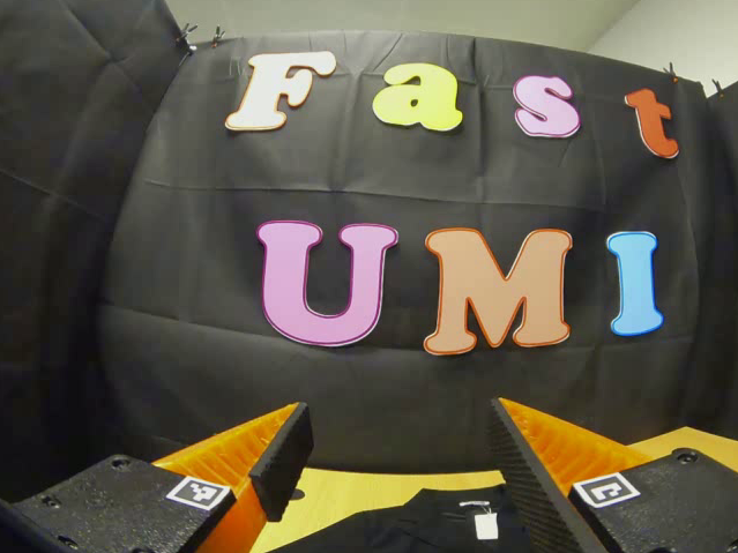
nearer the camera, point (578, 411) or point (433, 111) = Point (578, 411)
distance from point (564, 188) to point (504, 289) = 32 cm
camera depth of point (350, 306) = 75 cm
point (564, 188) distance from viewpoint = 75 cm
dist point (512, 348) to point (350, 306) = 35 cm
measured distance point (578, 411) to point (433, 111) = 88 cm
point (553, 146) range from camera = 77 cm
